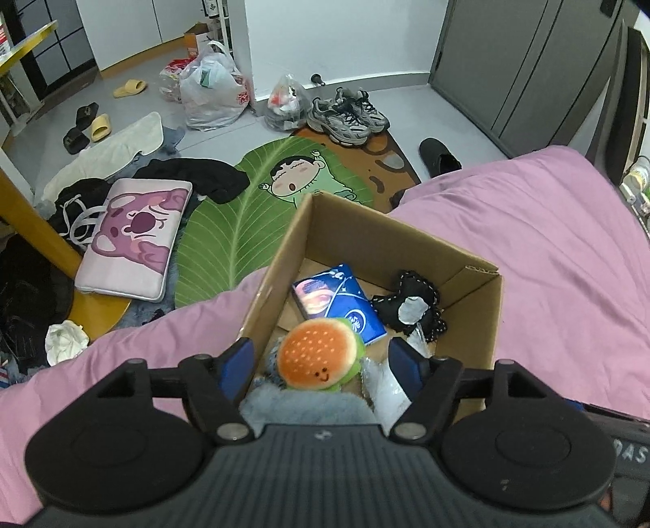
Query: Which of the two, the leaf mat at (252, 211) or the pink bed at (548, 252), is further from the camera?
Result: My answer is the leaf mat.
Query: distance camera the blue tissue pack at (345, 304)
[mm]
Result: I'd estimate 225 mm.
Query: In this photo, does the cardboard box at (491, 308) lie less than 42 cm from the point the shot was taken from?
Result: yes
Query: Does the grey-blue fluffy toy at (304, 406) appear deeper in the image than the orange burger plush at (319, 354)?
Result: no
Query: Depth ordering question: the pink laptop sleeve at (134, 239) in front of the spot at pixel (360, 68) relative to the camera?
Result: yes
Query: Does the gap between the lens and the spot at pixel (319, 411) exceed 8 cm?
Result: yes
